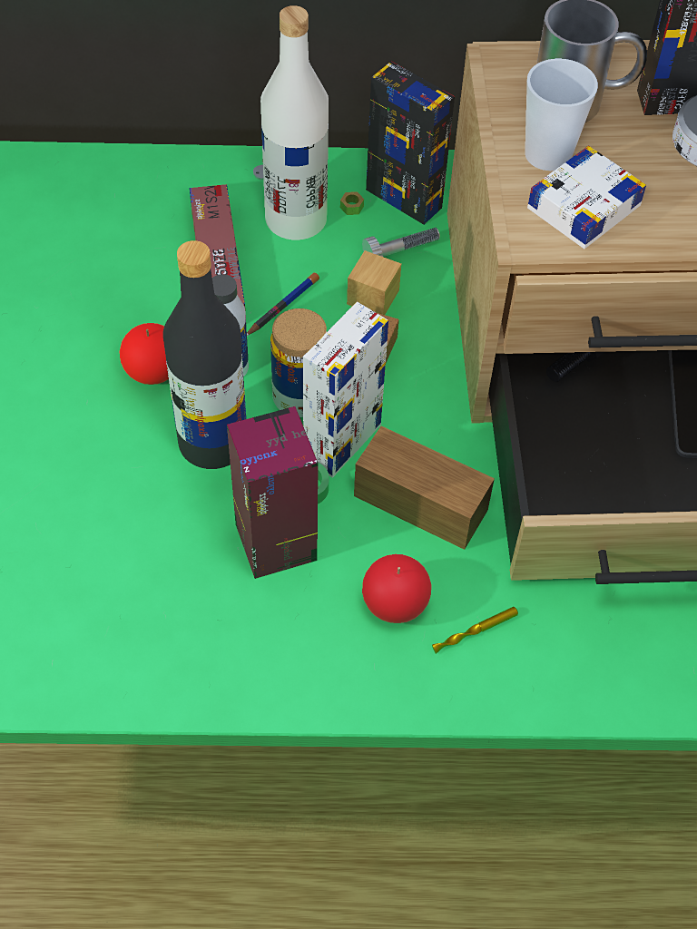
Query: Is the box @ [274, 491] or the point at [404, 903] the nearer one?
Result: The box @ [274, 491].
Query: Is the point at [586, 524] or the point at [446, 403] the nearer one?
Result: The point at [586, 524].
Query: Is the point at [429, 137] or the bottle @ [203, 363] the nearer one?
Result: The bottle @ [203, 363].
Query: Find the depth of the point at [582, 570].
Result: About 1.38 m.
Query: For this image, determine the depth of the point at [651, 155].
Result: About 1.39 m.
